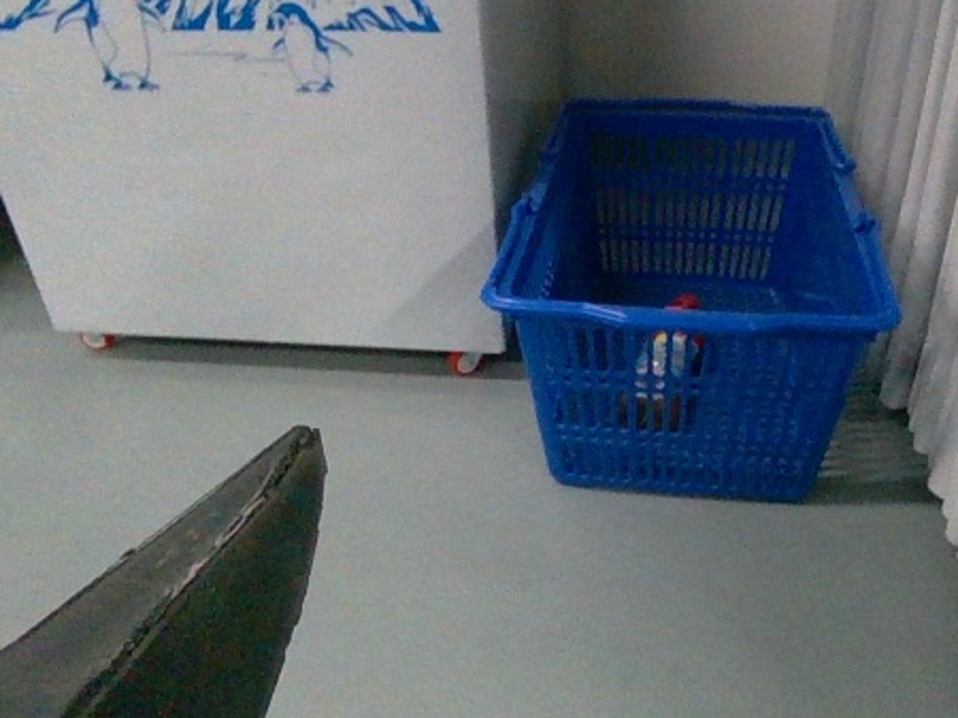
The penguin graphic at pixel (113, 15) would vanish from the frame earliest under a pan in which direction, left or right?
A. right B. left
A
Which side of centre, left or right, is the only one the penguin graphic is present in?
A. left B. right
A
Which half of the photo would you search to find the blue basket at pixel (658, 201), right or left?
A. right B. left
A
When the blue basket at pixel (658, 201) is dragged toward the photo's centre, which side of it leads, right or left?
A. left B. right
A
